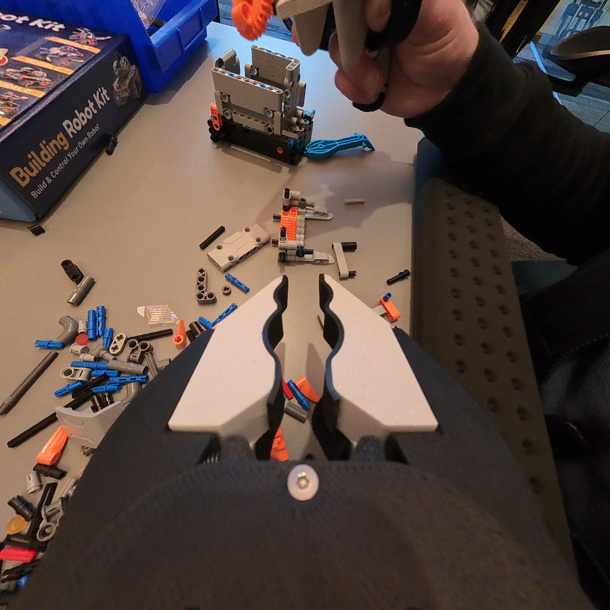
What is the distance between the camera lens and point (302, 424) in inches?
7.11

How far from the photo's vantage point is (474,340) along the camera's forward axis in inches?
8.10

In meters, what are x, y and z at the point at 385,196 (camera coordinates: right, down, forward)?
(0.094, -0.127, 0.300)

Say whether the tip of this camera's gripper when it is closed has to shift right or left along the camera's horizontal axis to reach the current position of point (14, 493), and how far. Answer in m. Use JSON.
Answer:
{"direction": "left", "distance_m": 0.165}

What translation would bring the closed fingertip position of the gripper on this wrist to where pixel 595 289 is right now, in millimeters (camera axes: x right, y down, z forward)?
(237, 3, 57)

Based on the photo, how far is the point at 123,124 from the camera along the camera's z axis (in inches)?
11.73

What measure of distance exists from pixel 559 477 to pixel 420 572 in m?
0.26

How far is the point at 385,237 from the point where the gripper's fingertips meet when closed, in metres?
0.16

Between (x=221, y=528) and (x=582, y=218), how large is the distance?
0.41 m

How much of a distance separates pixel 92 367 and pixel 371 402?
0.20m

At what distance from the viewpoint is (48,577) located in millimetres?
41

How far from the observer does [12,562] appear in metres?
0.13

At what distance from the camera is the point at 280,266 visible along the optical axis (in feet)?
0.78

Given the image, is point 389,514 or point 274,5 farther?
point 274,5

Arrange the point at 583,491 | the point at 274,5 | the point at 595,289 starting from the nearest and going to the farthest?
the point at 274,5 < the point at 583,491 < the point at 595,289

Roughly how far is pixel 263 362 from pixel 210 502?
38 mm

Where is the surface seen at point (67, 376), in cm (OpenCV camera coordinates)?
(-15.8, 4.8, 17.1)

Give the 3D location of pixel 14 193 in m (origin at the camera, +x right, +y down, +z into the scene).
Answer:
(-0.227, -0.087, 0.200)

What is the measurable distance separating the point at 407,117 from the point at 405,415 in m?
0.30

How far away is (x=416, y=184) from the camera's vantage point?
31.1cm

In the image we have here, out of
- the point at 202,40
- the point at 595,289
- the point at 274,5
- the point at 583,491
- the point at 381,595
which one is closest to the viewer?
the point at 381,595

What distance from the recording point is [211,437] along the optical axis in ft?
0.20

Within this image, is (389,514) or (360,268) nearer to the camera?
(389,514)

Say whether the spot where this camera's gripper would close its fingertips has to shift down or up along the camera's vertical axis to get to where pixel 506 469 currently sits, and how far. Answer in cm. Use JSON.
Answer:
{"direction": "down", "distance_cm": 5.1}

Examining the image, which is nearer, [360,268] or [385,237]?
[360,268]

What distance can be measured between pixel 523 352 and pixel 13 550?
0.35m

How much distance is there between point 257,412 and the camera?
6.8 centimetres
